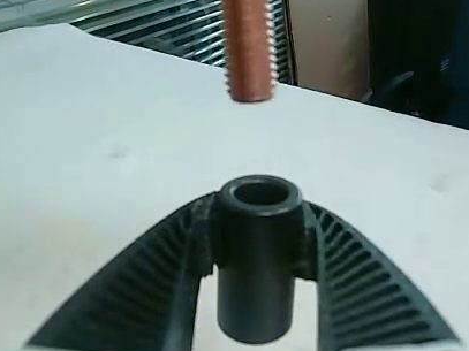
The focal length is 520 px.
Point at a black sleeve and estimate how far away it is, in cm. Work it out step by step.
Location: (258, 264)
Opposite edges: (249, 343), (266, 176)
Size in the image = √((266 - 249)² + (343 - 176)²) = 168 px
Actual size ≈ 4.2 cm
Depth = focal length · actual size / size in the image = 520 · 4.2 / 168 = 13.0 cm
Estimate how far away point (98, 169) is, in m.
0.396
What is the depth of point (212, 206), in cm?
12.6
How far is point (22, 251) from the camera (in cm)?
31.4
